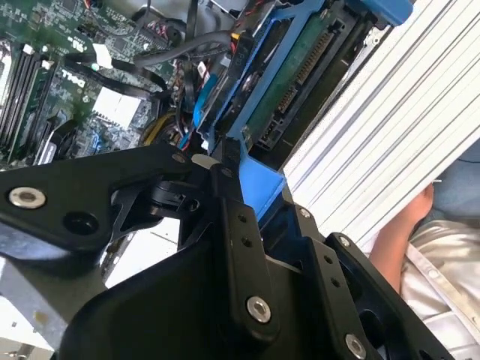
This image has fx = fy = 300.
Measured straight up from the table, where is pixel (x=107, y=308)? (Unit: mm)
355 mm
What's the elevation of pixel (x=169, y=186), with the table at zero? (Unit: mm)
307 mm
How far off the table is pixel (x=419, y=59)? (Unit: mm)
0 mm
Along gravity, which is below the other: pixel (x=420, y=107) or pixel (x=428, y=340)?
Pixel (x=420, y=107)
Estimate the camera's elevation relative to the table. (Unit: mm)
394 mm
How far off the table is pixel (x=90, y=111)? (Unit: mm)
30 mm
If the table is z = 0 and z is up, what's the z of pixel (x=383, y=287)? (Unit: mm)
328 mm
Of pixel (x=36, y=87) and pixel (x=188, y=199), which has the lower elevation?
Pixel (x=36, y=87)
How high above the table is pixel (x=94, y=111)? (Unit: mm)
33 mm
